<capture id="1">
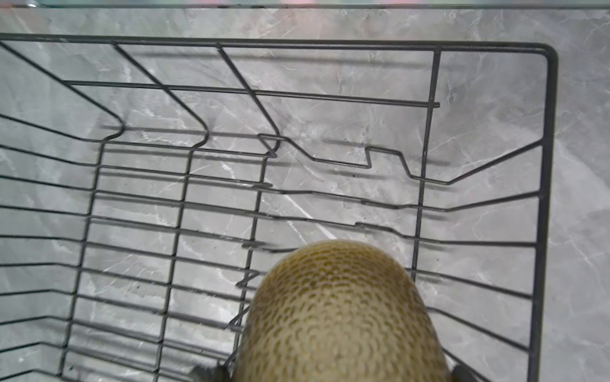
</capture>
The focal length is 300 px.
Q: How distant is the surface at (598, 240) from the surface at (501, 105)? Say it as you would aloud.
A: thirteen centimetres
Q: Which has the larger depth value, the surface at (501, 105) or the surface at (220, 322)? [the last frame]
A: the surface at (220, 322)
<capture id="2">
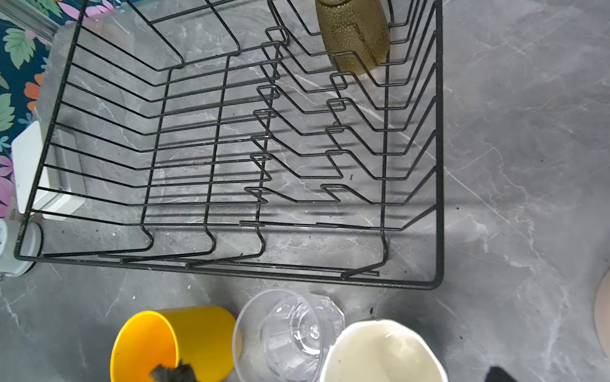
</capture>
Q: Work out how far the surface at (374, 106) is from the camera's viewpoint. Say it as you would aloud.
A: thirty-four centimetres
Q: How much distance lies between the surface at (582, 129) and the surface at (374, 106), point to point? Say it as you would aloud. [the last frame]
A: twenty centimetres
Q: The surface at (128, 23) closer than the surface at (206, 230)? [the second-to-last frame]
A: no
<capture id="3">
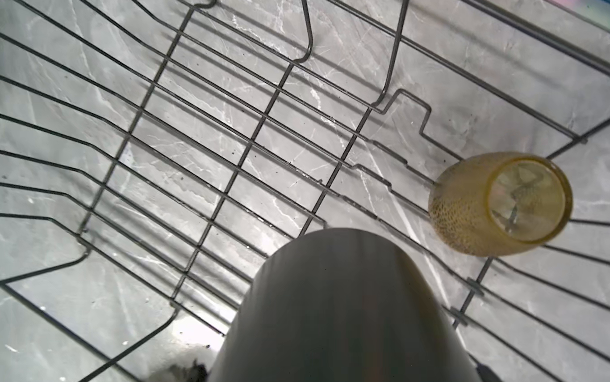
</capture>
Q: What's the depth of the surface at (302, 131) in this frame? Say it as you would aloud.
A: twenty-nine centimetres
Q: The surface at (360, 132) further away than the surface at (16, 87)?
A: no
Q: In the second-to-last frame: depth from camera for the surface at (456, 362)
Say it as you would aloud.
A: twenty-five centimetres
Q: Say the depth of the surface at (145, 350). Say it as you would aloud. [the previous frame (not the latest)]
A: thirty-two centimetres
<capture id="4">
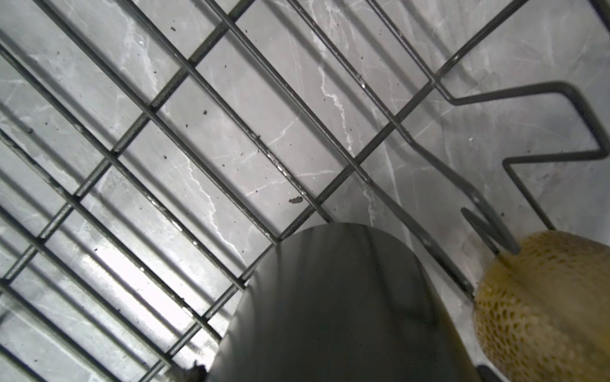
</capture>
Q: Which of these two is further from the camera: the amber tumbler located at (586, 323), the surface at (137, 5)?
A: the surface at (137, 5)
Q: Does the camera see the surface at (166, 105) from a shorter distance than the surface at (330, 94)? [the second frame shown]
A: no
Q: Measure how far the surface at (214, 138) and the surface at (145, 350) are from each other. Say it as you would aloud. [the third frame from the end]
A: twenty-six centimetres
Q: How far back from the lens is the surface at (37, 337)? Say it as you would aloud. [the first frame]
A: thirty-six centimetres
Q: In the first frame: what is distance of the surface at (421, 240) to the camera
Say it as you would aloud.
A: twenty-four centimetres
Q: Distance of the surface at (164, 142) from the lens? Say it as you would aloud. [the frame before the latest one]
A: thirty-one centimetres
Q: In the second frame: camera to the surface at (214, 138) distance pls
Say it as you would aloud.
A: forty-five centimetres
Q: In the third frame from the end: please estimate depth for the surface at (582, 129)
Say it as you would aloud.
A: twenty-six centimetres
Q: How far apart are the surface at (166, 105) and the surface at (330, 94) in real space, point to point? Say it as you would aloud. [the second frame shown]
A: twenty-eight centimetres
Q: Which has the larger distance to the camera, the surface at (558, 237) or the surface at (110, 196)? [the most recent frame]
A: the surface at (110, 196)
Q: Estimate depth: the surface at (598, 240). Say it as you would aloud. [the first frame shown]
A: twenty-two centimetres
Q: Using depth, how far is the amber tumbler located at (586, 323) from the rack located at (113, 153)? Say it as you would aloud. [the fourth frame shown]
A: twenty-one centimetres
